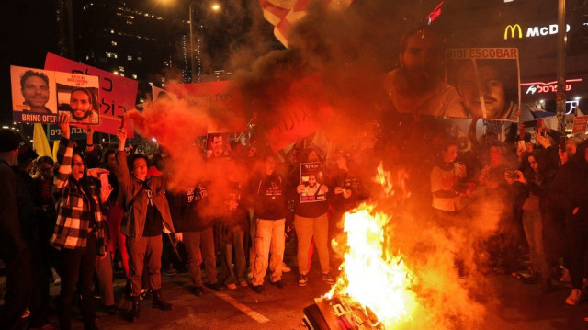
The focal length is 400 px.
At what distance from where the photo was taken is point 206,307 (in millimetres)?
5379

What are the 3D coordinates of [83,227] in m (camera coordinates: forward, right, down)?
(4.30, -2.28, 0.68)

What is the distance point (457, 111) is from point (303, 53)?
3.40 metres

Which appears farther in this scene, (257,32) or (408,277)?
(257,32)

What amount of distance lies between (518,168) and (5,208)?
6.99m

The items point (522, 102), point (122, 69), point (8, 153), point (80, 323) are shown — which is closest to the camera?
point (8, 153)

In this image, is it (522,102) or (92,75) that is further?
(522,102)

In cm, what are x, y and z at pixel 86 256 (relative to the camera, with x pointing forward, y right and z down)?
(438, -228, 101)

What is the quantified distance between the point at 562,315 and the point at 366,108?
12.1 feet

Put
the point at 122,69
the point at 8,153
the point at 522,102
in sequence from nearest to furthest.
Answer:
the point at 8,153
the point at 522,102
the point at 122,69

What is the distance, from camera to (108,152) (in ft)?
20.8

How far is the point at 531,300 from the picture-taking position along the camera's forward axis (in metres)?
5.42

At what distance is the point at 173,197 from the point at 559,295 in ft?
18.6

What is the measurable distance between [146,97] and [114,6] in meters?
40.4

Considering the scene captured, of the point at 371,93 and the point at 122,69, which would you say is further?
the point at 122,69

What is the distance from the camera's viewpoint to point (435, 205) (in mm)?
6375

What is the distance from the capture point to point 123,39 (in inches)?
1950

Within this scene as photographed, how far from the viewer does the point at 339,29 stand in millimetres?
4980

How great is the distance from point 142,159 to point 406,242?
159 inches

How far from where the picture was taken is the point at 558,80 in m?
11.4

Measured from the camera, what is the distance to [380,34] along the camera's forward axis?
5.21m

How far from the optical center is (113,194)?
5.40m

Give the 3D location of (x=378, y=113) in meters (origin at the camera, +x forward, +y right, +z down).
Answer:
(6.16, 1.32, -0.80)
